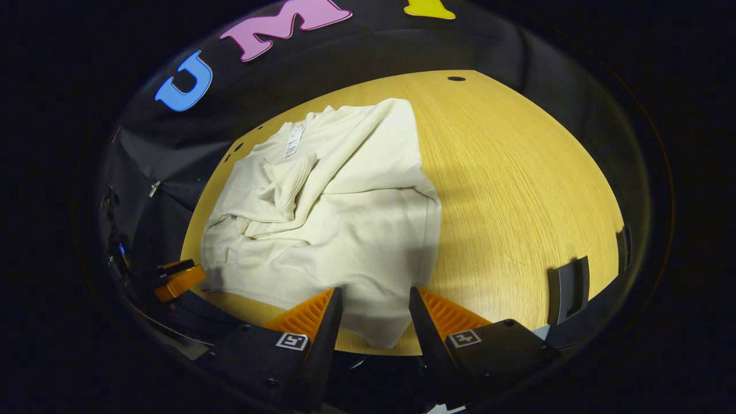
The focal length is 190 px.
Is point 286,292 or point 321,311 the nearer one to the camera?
point 321,311

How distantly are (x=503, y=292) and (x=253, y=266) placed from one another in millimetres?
317

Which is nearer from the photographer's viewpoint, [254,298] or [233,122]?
[254,298]

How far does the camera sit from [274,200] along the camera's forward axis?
23.0cm

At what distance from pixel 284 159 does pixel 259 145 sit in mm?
172

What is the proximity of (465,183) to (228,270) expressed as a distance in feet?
1.29

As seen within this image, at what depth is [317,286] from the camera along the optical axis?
0.581ft

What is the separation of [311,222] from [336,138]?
0.619 ft

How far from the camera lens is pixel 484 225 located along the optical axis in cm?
16.1

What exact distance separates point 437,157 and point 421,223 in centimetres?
11.3

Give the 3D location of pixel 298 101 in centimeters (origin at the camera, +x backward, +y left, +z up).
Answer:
(-56.1, 27.6, 49.1)

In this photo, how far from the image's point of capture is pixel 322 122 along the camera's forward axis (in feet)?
1.25

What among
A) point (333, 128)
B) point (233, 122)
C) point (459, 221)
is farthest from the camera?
point (233, 122)

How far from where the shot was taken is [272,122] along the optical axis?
1.874 ft

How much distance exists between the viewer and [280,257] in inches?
8.36

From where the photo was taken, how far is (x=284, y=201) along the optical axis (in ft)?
0.73

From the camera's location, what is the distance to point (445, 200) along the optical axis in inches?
7.54

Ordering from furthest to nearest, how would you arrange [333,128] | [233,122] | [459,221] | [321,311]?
1. [233,122]
2. [333,128]
3. [459,221]
4. [321,311]

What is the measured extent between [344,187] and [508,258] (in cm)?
21.7

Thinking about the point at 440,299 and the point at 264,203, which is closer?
the point at 440,299

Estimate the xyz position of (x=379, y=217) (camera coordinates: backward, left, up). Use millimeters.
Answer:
(-202, -12, -6)

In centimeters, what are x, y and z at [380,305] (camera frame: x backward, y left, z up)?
(-15.0, -1.1, -9.7)

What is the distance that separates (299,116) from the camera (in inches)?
19.67
